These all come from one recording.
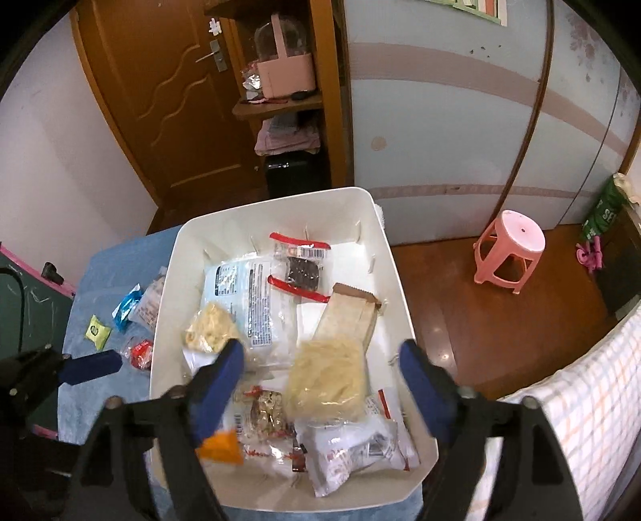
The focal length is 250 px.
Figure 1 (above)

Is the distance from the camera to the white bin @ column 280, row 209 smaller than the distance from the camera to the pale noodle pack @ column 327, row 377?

No.

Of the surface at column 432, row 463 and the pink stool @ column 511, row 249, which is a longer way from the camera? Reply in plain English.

The farther one is the pink stool @ column 511, row 249.

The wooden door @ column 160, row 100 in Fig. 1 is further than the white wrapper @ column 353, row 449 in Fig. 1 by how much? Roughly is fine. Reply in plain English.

Roughly 0.70 m.

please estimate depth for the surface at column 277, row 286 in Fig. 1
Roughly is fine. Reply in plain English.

That's 0.28 m.

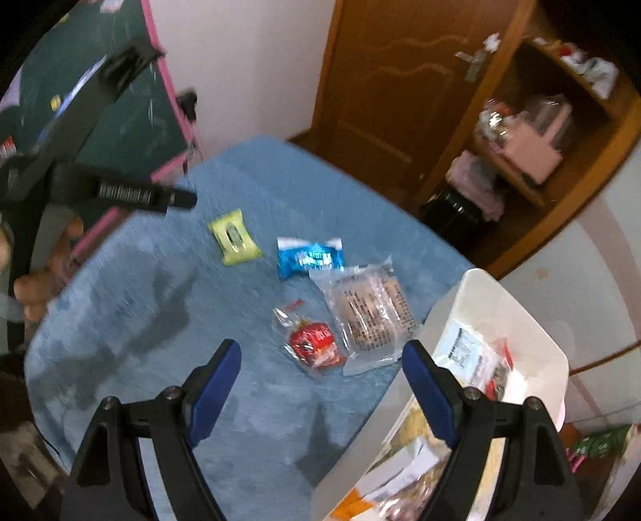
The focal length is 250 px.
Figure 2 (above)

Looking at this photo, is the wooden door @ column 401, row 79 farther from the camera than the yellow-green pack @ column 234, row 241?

Yes.

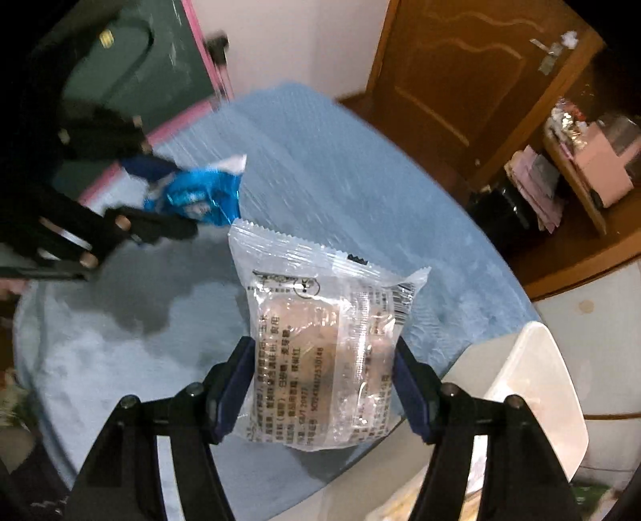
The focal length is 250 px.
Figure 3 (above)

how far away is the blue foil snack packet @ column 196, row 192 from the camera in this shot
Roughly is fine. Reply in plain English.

I'd say 0.11 m.

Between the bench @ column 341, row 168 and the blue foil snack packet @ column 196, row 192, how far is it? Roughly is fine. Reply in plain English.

I'd say 0.18 m.

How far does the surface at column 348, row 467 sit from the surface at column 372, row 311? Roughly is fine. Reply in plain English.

That's roughly 0.16 m.

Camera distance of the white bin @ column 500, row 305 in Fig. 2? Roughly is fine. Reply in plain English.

0.24 m.

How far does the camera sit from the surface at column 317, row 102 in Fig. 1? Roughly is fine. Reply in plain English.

0.59 m from the camera.

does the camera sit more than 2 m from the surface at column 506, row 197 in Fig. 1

No.

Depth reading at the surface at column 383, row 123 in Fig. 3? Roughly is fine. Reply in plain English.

Somewhere near 1.21 m.

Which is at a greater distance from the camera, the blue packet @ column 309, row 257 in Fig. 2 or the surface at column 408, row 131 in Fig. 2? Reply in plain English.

That's the surface at column 408, row 131 in Fig. 2.

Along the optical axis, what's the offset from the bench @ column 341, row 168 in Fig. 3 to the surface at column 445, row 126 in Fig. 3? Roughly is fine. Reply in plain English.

0.77 m.

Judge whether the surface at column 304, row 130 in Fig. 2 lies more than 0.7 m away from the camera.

Yes.

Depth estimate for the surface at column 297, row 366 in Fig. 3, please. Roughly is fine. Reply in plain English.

Close to 0.09 m.

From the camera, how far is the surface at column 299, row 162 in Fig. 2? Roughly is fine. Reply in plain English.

Around 0.39 m.

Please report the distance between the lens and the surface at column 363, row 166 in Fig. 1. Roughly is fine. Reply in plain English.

Looks like 0.76 m.

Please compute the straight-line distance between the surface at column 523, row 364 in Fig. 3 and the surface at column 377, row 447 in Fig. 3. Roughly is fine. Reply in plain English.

approx 0.15 m

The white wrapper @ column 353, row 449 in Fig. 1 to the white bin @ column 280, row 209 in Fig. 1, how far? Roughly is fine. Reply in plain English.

They're about 0.26 m apart.

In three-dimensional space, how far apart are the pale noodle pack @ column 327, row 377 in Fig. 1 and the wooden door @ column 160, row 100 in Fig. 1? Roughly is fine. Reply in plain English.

The distance is about 1.51 m.

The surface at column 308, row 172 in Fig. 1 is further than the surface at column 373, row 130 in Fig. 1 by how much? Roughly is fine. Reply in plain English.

The gap is 0.35 m.

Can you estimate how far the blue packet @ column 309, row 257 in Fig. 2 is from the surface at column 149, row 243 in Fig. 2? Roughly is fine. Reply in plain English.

Around 0.22 m.

